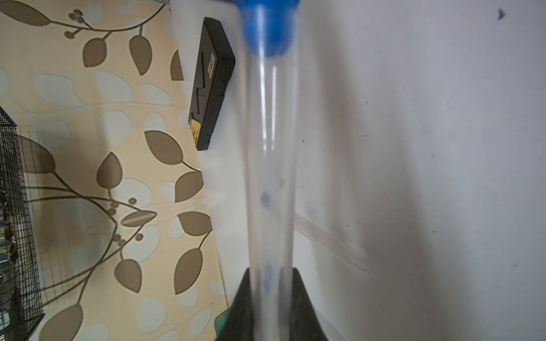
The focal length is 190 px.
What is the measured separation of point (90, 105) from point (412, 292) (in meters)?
0.68

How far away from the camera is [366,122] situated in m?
0.14

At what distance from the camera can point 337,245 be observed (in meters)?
0.18

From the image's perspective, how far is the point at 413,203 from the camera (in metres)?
0.12

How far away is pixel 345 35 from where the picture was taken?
0.462ft

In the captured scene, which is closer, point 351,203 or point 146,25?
point 351,203

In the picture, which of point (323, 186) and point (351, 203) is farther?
point (323, 186)

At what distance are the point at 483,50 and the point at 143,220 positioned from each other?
627 millimetres

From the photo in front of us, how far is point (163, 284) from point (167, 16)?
2.422 ft

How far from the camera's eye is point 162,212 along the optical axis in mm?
524

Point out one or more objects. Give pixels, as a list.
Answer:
- stopper (268, 29)
- test tube (272, 148)

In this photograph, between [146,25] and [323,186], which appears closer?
[323,186]

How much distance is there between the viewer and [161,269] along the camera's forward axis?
0.51 m

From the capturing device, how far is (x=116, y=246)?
465 mm

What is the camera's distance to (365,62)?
13.2cm

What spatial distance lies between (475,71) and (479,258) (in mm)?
91

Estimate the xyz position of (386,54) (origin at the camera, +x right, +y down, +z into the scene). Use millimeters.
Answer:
(73, -69, 121)

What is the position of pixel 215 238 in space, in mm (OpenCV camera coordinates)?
(-164, 183, 545)
